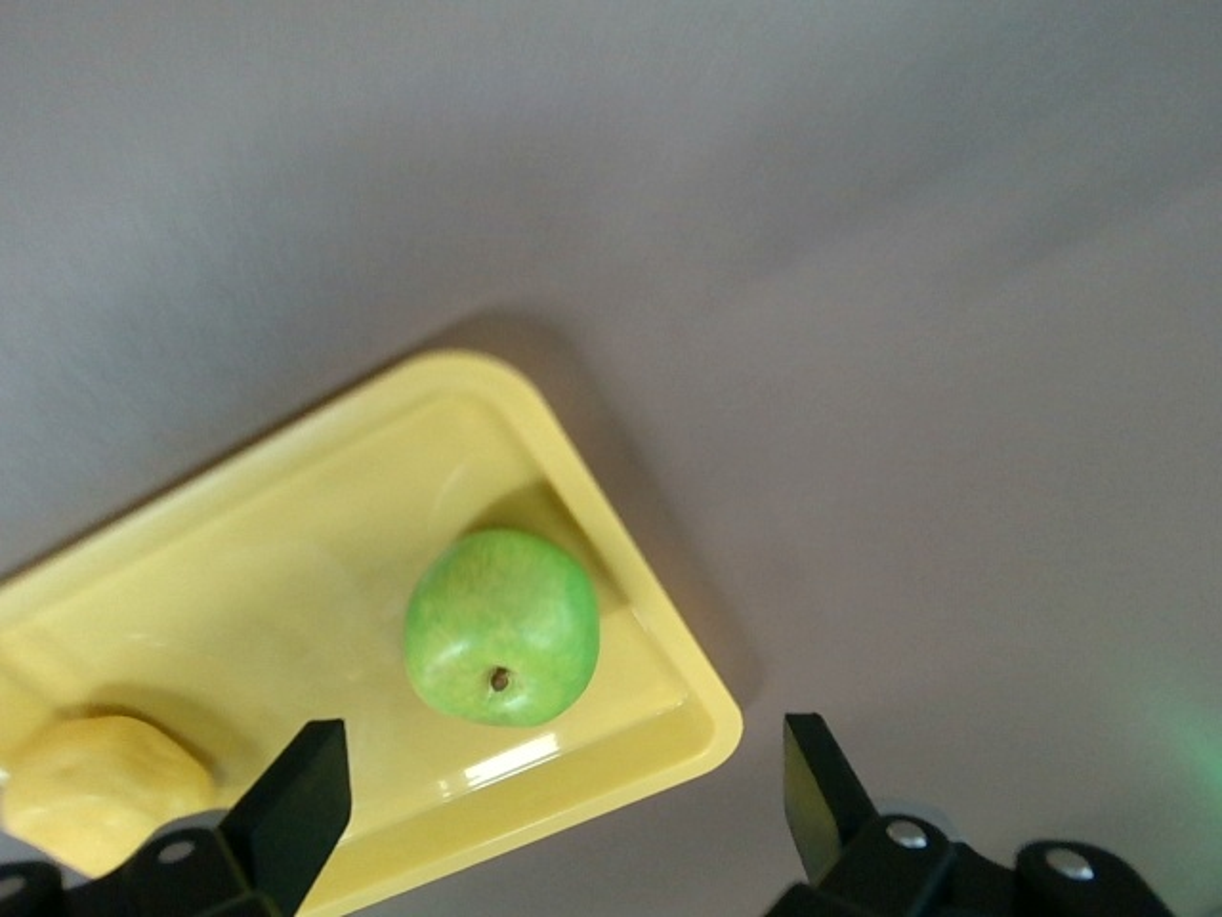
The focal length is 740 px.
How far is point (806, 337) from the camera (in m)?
0.300
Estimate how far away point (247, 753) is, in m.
0.399
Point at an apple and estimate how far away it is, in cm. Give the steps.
Position in the image: (503, 612)
Edges: (502, 530), (502, 725)
Size in pixels = 725 - 530 = 195 px
Real size ≈ 8.0 cm
Depth = focal length × real size / size in pixels = 740 × 8.0 / 195 = 30.4 cm
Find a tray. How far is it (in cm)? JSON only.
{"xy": [231, 616], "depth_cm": 35.3}
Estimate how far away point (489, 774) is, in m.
0.420
